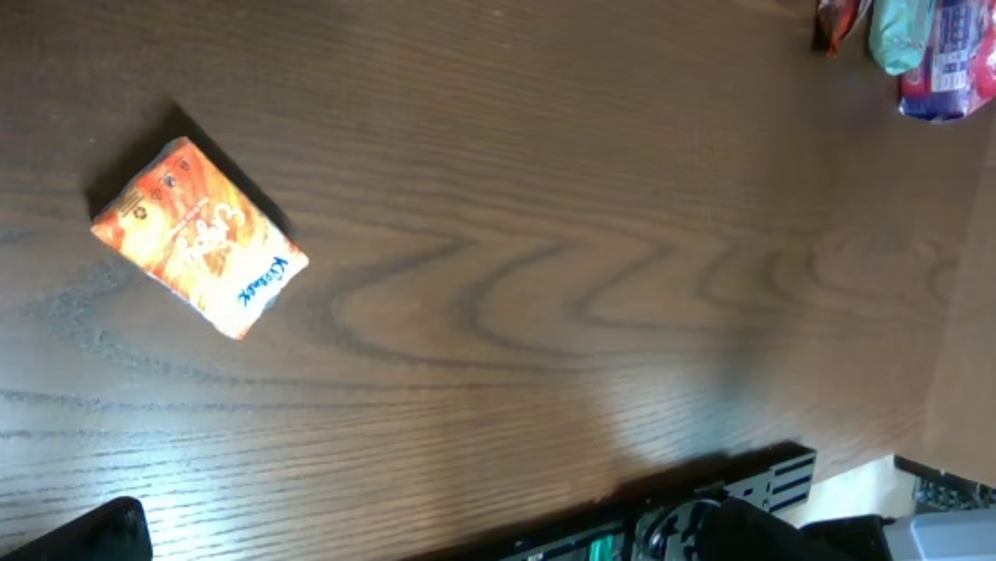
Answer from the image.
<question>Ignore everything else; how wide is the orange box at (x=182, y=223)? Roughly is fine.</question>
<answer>My estimate is 5 centimeters.</answer>
